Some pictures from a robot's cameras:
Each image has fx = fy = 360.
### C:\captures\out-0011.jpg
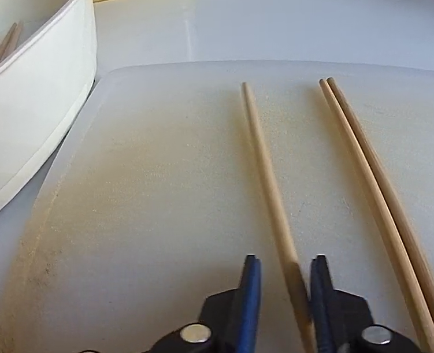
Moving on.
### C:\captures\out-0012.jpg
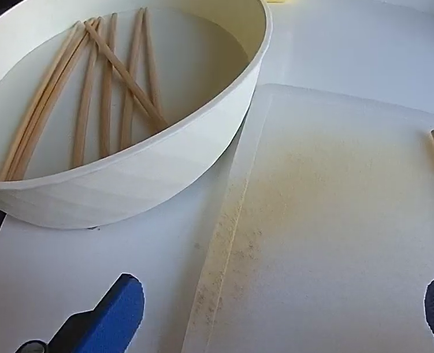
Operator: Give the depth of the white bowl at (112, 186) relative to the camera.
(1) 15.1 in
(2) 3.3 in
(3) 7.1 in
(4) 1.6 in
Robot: (3)
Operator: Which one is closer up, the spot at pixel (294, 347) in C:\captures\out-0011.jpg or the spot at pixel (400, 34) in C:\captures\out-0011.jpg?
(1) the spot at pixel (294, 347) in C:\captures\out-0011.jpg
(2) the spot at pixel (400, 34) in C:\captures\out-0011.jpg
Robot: (1)
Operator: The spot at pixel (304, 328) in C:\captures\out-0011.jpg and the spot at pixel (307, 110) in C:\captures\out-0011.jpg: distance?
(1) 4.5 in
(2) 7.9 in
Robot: (1)
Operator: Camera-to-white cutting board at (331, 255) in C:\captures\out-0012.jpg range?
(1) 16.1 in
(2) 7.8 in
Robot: (2)
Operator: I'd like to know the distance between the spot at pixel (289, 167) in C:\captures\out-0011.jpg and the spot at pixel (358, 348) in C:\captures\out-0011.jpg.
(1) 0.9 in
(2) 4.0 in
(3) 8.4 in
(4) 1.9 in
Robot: (2)
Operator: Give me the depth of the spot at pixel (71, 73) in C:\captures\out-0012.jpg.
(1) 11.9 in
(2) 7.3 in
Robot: (1)
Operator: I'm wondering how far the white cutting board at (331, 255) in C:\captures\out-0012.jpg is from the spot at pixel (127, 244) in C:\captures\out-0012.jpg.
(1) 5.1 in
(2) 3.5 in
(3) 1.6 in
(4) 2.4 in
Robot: (1)
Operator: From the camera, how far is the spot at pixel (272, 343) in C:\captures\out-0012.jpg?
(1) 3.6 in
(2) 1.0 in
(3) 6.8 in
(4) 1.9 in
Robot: (3)
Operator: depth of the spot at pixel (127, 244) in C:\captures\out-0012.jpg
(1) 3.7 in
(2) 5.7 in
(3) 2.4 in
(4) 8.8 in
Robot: (4)
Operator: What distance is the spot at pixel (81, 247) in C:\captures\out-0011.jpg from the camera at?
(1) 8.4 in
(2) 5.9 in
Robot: (2)
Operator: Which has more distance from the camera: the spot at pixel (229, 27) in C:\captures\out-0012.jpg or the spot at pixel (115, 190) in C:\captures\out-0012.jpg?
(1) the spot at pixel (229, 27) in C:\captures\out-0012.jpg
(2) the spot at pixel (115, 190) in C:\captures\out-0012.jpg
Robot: (1)
